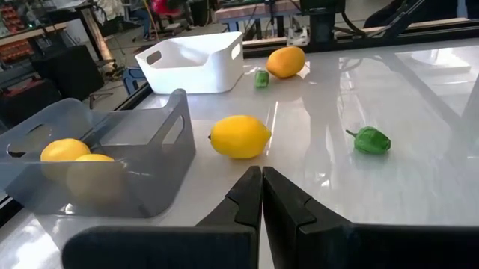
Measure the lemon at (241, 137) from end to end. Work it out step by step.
Actual size: about 6.9 cm
Opposite edges: (209, 137), (269, 137)
Size in pixels = 269 - 209 = 60 px
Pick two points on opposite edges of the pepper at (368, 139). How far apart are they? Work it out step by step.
Actual size: about 2.9 cm
Opposite edges: (368, 126), (368, 153)
Size in pixels = 153 - 126 = 27 px
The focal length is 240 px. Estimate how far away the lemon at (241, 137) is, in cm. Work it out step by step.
Depth = focal length * actual size / size in pixels = 240 * 6.9 / 60 = 27.6 cm
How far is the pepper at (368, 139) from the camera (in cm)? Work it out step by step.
Depth = focal length * actual size / size in pixels = 240 * 2.9 / 27 = 25.8 cm
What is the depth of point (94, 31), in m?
3.498
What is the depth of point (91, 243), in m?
0.035
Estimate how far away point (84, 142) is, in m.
0.351
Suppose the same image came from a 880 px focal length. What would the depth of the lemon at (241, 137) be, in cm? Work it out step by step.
Depth = focal length * actual size / size in pixels = 880 * 6.9 / 60 = 101.2 cm
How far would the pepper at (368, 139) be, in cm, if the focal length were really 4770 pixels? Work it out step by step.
Depth = focal length * actual size / size in pixels = 4770 * 2.9 / 27 = 512.3 cm
